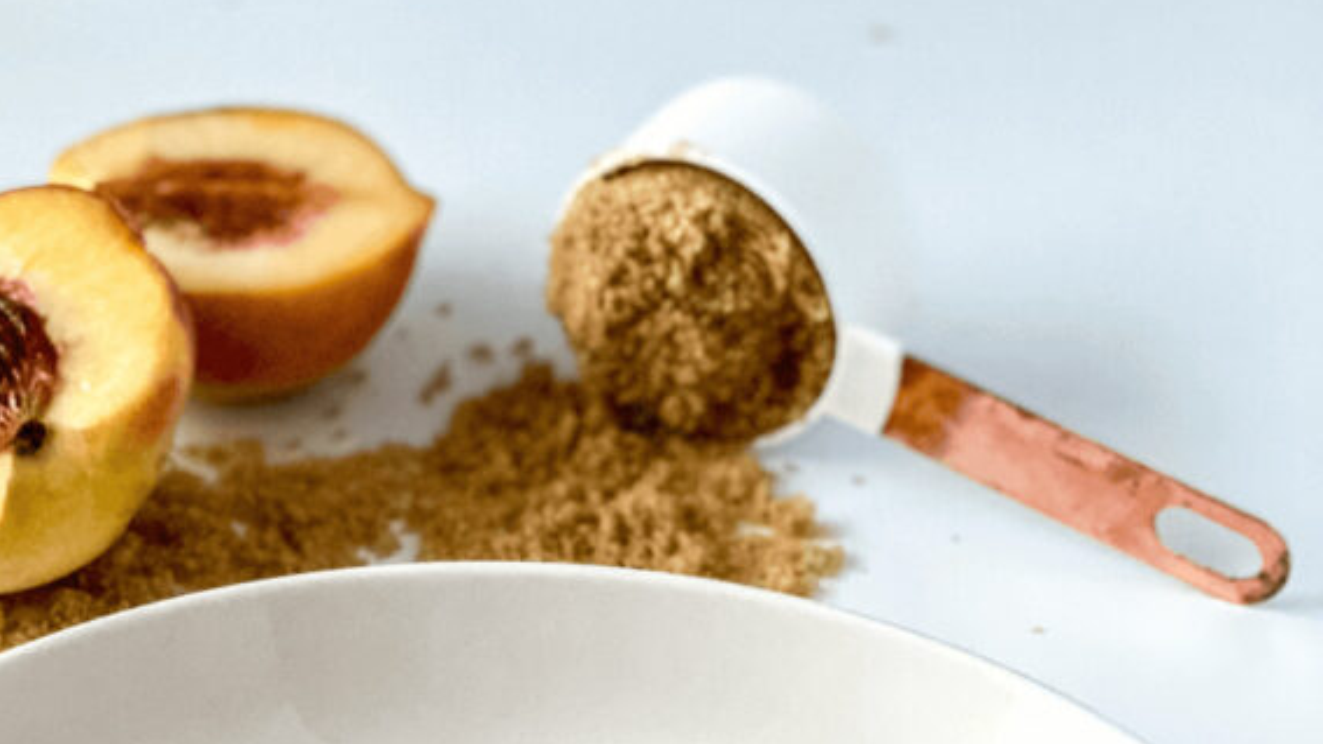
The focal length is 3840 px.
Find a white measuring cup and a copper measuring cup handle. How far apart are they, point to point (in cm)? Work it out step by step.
White measuring cup: pixel (873, 325), depth ≈ 63.8 cm
Copper measuring cup handle: pixel (1072, 479), depth ≈ 62.8 cm
Offset in the image plane ≈ 4.1 cm
Depth offset = 63.8 - 62.8 = 1.0 cm
Total distance = √(offset in the image plane² + depth offset²) = √(4.1² + 1.0²) = 4.2 cm
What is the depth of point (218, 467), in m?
0.647
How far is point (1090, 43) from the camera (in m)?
0.750
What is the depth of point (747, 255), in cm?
63.0
